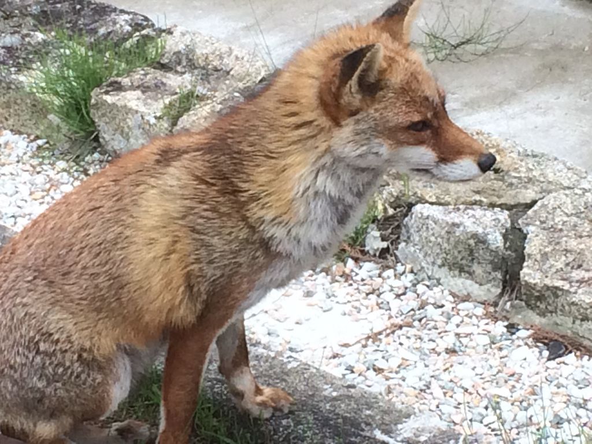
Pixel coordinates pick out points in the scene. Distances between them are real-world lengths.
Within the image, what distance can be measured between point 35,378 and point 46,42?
12.3 ft

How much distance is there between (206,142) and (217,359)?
42.5 inches

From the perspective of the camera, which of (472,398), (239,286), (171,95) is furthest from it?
(171,95)

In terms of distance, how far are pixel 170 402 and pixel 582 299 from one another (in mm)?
1950

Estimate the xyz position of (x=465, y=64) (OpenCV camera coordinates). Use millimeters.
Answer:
(1254, -1164, 7070)

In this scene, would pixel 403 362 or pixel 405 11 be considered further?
pixel 403 362

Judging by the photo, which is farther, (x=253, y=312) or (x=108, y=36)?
(x=108, y=36)

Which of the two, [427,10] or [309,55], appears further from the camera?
[427,10]

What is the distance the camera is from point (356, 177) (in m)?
2.91

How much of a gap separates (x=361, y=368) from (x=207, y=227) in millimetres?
1463

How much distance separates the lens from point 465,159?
2.84m

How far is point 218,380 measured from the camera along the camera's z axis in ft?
12.1

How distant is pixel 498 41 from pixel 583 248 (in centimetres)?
345

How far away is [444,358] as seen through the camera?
421 cm

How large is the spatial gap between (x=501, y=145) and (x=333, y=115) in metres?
2.41

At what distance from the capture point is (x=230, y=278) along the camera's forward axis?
2.93 metres

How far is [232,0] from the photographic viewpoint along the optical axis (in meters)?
8.46

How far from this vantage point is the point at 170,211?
2986mm

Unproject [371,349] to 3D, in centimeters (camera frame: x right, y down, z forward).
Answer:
(34, 57, 428)

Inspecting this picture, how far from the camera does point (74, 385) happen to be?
2.97 meters

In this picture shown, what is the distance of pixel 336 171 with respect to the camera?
288 centimetres

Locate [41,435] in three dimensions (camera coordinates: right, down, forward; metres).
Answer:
(-0.82, 0.68, 3.07)

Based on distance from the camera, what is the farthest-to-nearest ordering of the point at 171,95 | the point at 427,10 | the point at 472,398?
the point at 427,10 > the point at 171,95 > the point at 472,398
